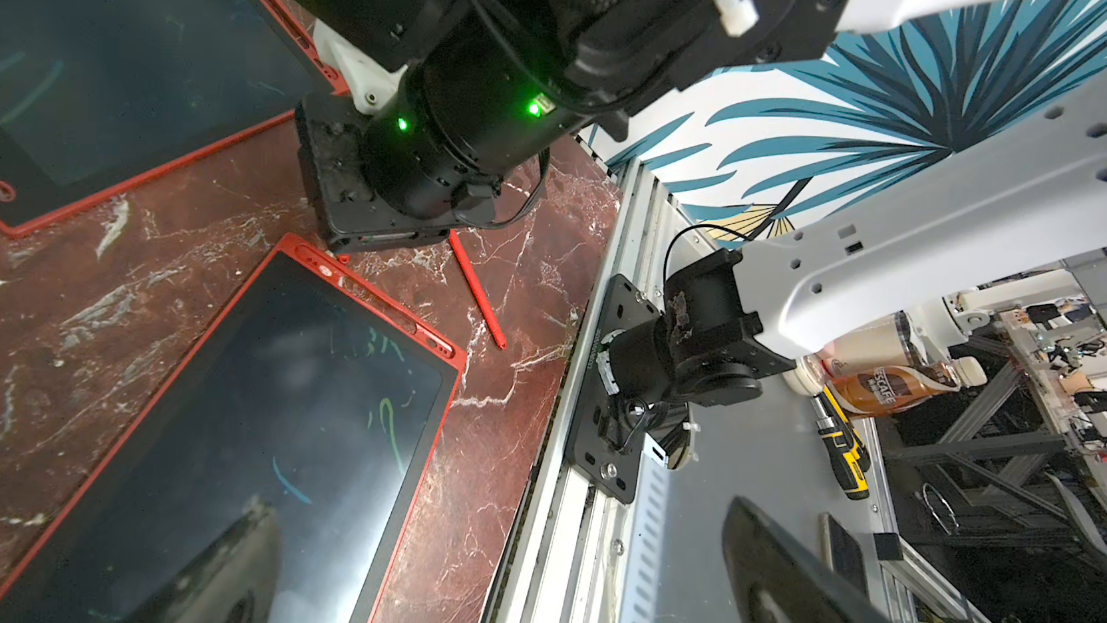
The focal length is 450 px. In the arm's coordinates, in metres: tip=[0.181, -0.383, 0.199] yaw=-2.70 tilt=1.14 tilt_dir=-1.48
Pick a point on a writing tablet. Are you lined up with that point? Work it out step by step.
Writing tablet: at (269, 414)
Where the gripper would land if it went straight down: (281, 543)
Offset right in the picture ≈ -0.020 m
Offset up in the picture ≈ 0.055 m
Picture right, in the arm's axes = (cos(yaw), sin(yaw)) = (cos(-2.70), sin(-2.70)) = (-0.904, -0.427)
Picture up, in the arm's axes = (-sin(yaw), cos(yaw)) = (0.427, -0.904)
Move = offset right × picture right + offset up × picture up = -0.020 × (-0.904, -0.427) + 0.055 × (0.427, -0.904) = (0.042, -0.041) m
New position = tip + move = (0.181, -0.383) + (0.042, -0.041) = (0.223, -0.424) m
Length of the move = √(0.042² + (-0.041)²) = 0.059 m
Lined up (within 0.02 m)? 0.059 ≥ 0.02, so no
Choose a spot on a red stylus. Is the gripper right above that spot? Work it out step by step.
Red stylus: at (460, 253)
Where the gripper would land if it went straight down: (281, 543)
Offset right in the picture ≈ 0.088 m
Offset up in the picture ≈ 0.188 m
Picture right, in the arm's axes = (cos(yaw), sin(yaw)) = (cos(-2.70), sin(-2.70)) = (-0.904, -0.427)
Picture up, in the arm's axes = (-sin(yaw), cos(yaw)) = (0.427, -0.904)
Move = offset right × picture right + offset up × picture up = 0.088 × (-0.904, -0.427) + 0.188 × (0.427, -0.904) = (0.001, -0.208) m
New position = tip + move = (0.181, -0.383) + (0.001, -0.208) = (0.182, -0.591) m
Length of the move = √(0.001² + (-0.208)²) = 0.208 m
Lined up (within 0.02 m)? 0.208 ≥ 0.02, so no
